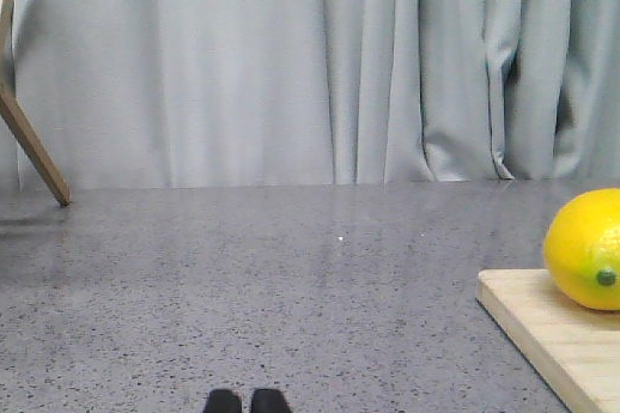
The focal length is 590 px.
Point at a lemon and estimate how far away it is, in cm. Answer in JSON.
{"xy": [589, 248], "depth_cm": 30.2}
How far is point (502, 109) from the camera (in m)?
0.647
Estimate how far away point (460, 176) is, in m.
0.697
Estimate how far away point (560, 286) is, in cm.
32.4
